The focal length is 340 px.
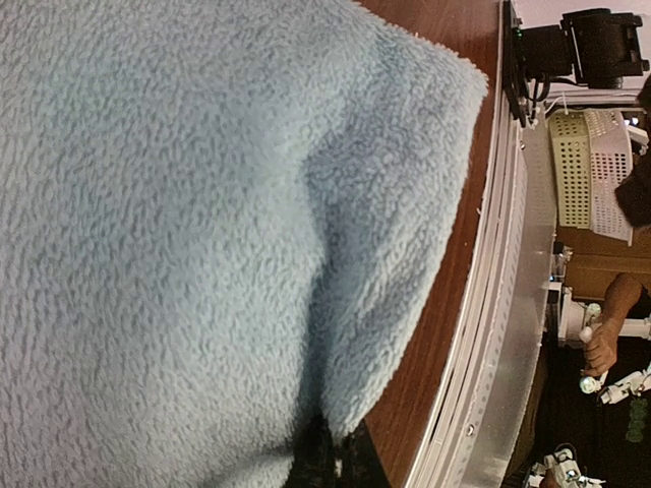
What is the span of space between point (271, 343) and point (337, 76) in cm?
6.9

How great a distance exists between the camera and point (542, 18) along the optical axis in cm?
42.2

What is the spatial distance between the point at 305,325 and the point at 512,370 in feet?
1.202

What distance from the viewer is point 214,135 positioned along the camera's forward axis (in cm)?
6.4

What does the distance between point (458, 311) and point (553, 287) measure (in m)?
0.545

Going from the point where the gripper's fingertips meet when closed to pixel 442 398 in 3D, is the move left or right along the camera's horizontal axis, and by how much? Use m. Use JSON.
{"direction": "right", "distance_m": 0.065}

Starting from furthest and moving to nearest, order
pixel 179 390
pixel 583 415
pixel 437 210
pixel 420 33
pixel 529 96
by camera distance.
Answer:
1. pixel 583 415
2. pixel 529 96
3. pixel 420 33
4. pixel 437 210
5. pixel 179 390

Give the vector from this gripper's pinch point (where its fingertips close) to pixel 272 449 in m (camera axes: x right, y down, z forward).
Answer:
(-0.018, -0.001, -0.013)

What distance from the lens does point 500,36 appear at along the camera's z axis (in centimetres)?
29.5

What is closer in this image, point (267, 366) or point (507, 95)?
point (267, 366)

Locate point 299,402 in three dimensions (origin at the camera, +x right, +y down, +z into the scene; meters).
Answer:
(-0.009, 0.038, 0.082)

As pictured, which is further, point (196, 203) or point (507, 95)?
point (507, 95)

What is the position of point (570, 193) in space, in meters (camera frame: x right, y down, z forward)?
(0.521, -0.134, 0.624)

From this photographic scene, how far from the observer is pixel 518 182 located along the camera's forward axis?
0.304 metres

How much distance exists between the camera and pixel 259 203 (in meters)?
0.073

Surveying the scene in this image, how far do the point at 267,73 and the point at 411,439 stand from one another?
17.8 cm

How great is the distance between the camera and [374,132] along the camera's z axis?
84 millimetres

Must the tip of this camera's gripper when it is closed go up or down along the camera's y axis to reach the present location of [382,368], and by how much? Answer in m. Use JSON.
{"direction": "up", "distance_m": 0.026}

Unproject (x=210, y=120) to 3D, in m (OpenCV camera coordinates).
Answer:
(-0.025, -0.027, 0.062)

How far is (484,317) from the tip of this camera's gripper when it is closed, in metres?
0.186

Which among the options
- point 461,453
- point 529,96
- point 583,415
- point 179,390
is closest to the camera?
point 179,390

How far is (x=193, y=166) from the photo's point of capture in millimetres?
61

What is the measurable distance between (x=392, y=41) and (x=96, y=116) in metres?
0.076

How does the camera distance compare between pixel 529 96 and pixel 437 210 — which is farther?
pixel 529 96

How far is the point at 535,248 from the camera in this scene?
1.359 ft

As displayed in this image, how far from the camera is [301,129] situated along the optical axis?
7.9 centimetres

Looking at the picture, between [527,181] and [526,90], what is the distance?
0.344ft
